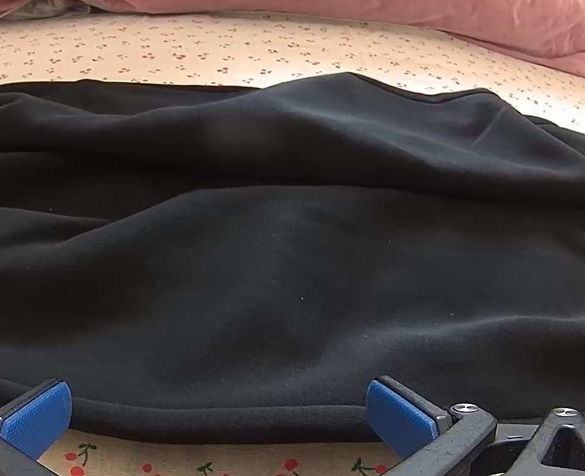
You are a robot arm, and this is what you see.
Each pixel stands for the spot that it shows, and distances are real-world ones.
### I'm wondering how far the spot at pixel (265, 43) is from the spot at pixel (328, 64). A rough figure will do.
Around 86 mm, point to point.

### Depth reading at the spot at pixel (304, 363)? A rough figure will do.
The camera is 195 mm from the spot at pixel (304, 363).

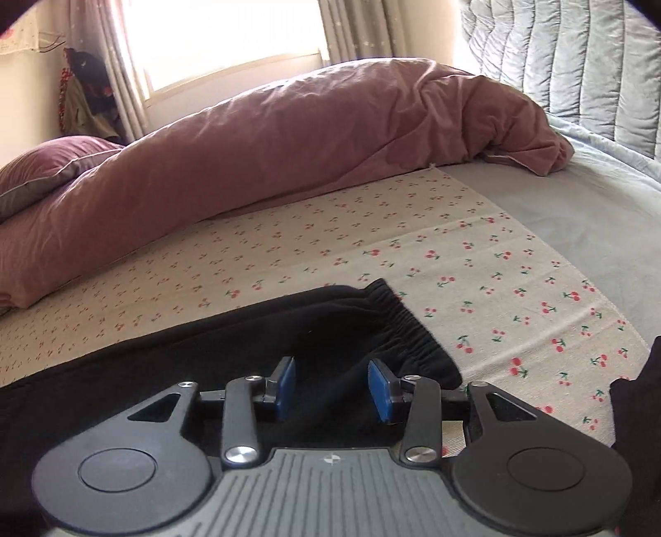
### I'm wondering how far the spot at pixel (391, 309) is from the spot at pixel (371, 81). A rough figure will do.
Around 446 mm, point to point.

### Depth reading at the spot at pixel (182, 116)? A rough figure will do.
The camera is 1752 mm from the spot at pixel (182, 116).

